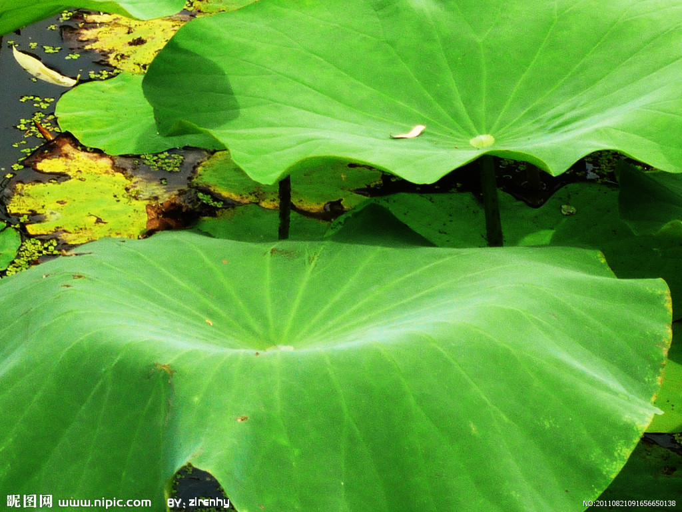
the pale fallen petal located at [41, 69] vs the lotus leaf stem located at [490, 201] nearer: The lotus leaf stem.
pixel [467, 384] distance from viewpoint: 25.6 inches.
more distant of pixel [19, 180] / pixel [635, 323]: Pixel [19, 180].
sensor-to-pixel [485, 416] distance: 25.3 inches.
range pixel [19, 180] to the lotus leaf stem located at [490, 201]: 17.1 inches.
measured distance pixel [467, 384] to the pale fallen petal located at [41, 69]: 26.0 inches.
